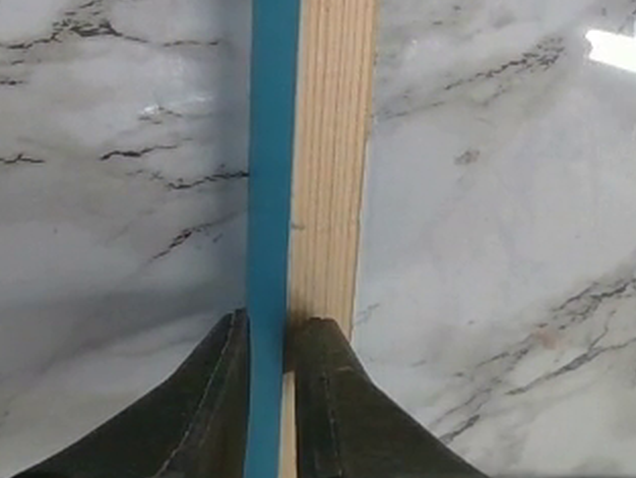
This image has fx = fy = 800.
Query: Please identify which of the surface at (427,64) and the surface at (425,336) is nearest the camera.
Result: surface at (427,64)
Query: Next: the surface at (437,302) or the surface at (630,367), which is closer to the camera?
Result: surface at (437,302)
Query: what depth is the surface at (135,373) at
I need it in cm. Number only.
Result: 16.1
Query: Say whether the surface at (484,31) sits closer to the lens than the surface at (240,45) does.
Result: no
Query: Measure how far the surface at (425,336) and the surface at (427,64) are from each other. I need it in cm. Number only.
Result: 6.8
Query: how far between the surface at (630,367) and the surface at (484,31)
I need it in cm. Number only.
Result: 12.8
